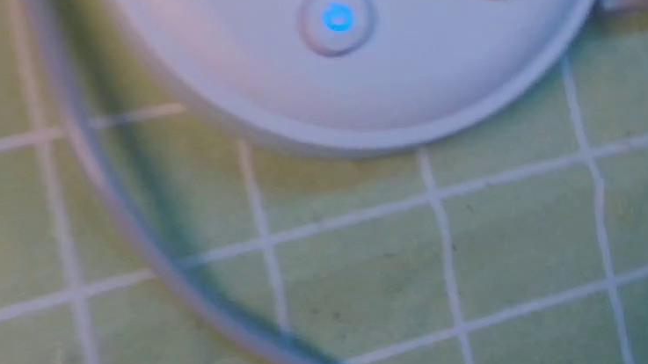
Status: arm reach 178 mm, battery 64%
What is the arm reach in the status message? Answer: 178 mm
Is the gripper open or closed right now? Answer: I can't tell, because no gripper fingers are visible in this photo.
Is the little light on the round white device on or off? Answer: The little light is on.
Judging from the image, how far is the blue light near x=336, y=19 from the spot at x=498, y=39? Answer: The vector from the blue light near x=336, y=19 to the spot at x=498, y=39 has a length of 0.042 meters.
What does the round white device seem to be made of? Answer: Smooth plastic
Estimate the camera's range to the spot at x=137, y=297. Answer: Relative to the camera, the spot at x=137, y=297 sits at a depth of 0.202 meters.
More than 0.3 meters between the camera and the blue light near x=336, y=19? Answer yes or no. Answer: no
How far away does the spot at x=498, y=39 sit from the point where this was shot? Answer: The distance between the lens and the spot at x=498, y=39 is 0.203 meters.
